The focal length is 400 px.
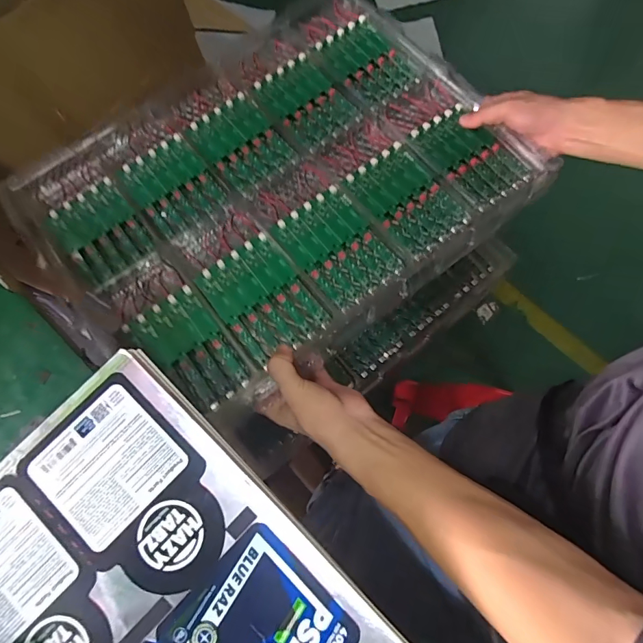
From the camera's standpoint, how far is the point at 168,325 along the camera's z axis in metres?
0.45

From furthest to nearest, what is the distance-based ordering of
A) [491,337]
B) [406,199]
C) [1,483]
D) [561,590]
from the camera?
[491,337], [406,199], [1,483], [561,590]

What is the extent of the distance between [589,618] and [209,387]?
0.35 metres

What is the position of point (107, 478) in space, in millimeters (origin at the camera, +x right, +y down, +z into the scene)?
(-145, 107, 278)

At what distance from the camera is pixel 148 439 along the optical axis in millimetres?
281

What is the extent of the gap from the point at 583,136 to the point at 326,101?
1.045 feet

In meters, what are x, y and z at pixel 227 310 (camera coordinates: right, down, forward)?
(-0.102, -0.012, 0.448)

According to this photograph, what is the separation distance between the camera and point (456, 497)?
296 millimetres

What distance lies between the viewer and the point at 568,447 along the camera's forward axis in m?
0.35

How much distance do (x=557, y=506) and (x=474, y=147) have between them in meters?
0.41

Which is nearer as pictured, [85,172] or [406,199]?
[406,199]

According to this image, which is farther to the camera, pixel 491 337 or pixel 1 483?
pixel 491 337

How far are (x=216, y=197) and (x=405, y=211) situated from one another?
0.23 metres

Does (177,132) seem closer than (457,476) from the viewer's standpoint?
No

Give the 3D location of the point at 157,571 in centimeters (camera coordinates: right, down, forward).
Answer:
(-10.6, 16.2, 26.3)

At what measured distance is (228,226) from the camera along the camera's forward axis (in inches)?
19.51

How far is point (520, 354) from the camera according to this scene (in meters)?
1.02

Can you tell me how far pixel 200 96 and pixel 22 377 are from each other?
436 mm

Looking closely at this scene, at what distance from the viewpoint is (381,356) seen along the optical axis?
0.65 m

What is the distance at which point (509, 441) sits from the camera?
1.296 feet

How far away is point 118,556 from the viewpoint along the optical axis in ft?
0.87

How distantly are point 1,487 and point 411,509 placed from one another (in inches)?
11.36

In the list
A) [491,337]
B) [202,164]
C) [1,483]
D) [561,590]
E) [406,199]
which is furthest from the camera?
[491,337]
